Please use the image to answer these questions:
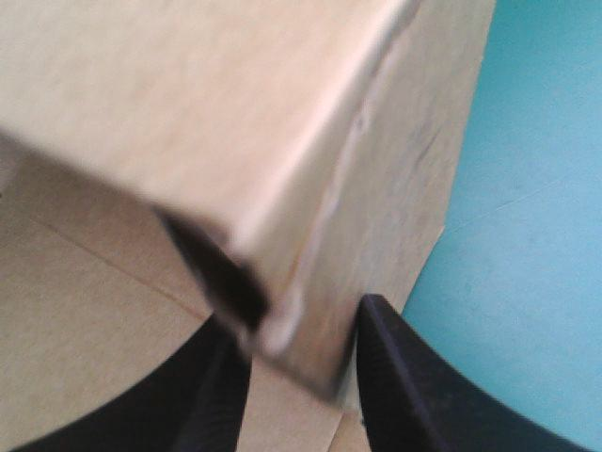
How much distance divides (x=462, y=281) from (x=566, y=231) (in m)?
0.055

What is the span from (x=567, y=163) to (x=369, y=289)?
169 mm

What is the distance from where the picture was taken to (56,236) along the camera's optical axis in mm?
309

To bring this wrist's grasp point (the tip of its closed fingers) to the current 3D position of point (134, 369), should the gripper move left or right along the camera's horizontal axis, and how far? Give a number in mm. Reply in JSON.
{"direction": "left", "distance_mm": 95}

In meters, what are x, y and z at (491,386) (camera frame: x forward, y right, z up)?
(0.220, 0.090, -0.085)

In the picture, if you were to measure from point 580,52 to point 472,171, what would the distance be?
3.41 inches

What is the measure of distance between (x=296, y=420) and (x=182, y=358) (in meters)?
0.173

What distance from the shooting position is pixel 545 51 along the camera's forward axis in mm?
257

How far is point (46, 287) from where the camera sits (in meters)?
0.299

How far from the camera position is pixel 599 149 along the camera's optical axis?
0.236 m

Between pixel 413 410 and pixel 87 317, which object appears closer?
pixel 413 410

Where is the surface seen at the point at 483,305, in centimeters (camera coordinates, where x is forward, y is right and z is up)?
(23.0, 9.1, -5.0)

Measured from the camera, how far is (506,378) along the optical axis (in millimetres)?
219

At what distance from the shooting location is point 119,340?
27.4 centimetres

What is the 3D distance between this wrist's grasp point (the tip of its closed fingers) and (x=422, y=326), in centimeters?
13.1

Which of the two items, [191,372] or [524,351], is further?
[524,351]

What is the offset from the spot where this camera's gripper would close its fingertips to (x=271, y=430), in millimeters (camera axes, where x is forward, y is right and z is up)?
(117, -16, -83)

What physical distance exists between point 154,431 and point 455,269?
0.202 metres

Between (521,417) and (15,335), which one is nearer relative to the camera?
(521,417)

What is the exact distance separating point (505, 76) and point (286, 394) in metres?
0.208

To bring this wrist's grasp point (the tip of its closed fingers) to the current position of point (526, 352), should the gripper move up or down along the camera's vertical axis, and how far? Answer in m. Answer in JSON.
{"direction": "down", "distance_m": 0.037}

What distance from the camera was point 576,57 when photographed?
25.1 cm

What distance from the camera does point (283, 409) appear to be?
240 mm

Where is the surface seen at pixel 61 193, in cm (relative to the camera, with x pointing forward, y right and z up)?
(31.8, -16.2, 0.7)

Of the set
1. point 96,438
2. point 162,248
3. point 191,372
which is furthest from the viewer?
point 162,248

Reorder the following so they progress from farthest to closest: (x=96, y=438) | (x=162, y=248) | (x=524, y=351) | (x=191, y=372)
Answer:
(x=162, y=248), (x=524, y=351), (x=191, y=372), (x=96, y=438)

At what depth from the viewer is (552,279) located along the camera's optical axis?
0.226m
